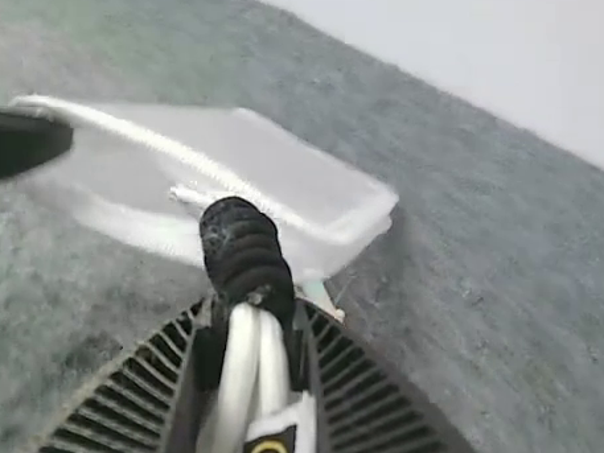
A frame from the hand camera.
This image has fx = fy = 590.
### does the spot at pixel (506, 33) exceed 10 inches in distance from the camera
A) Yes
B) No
A) Yes

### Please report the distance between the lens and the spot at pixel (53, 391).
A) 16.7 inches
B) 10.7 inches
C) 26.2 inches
B) 10.7 inches

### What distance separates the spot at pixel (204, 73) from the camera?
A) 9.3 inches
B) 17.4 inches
B) 17.4 inches

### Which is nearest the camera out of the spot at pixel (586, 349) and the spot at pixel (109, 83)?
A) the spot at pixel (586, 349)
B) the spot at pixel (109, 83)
A) the spot at pixel (586, 349)

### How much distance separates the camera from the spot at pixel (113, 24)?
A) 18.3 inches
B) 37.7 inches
A) 18.3 inches

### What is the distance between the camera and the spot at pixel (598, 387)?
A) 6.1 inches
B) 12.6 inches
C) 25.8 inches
B) 12.6 inches

